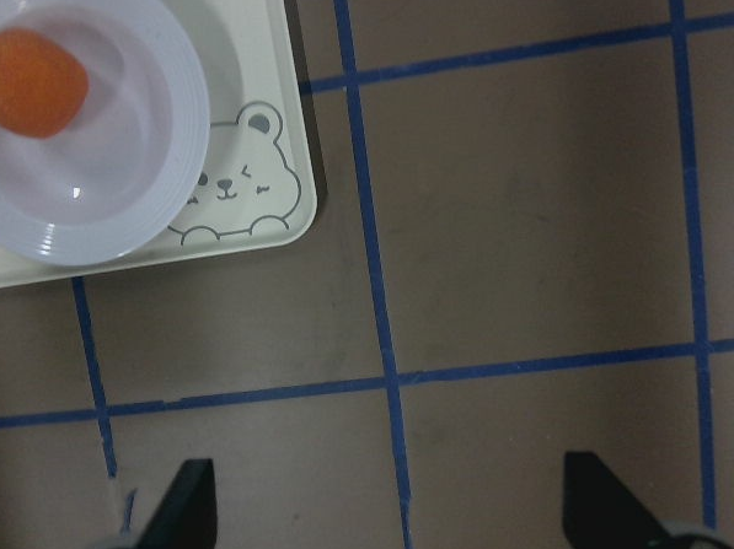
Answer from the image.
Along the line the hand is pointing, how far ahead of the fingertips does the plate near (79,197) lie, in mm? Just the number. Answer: 303
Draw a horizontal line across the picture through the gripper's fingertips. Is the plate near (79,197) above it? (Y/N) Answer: Y
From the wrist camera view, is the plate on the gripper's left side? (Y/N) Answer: Y
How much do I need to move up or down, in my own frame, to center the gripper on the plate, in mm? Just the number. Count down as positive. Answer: -76
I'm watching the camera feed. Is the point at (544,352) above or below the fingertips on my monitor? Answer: above
